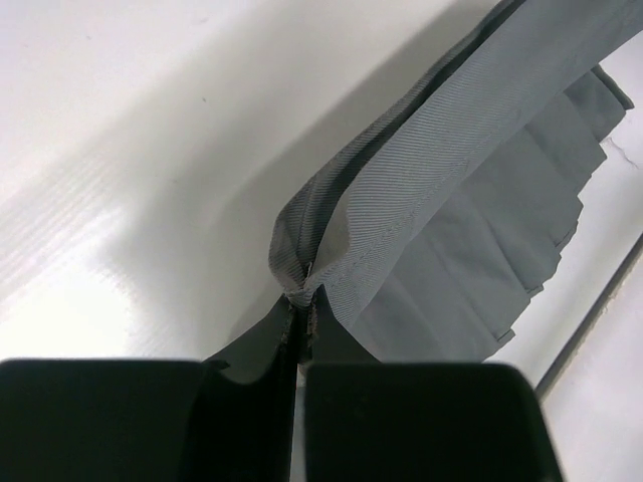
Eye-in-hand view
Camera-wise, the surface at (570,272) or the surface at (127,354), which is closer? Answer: surface at (127,354)
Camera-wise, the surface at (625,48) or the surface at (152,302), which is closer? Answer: surface at (152,302)
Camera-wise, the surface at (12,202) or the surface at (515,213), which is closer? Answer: surface at (12,202)
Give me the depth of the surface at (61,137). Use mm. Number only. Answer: 262
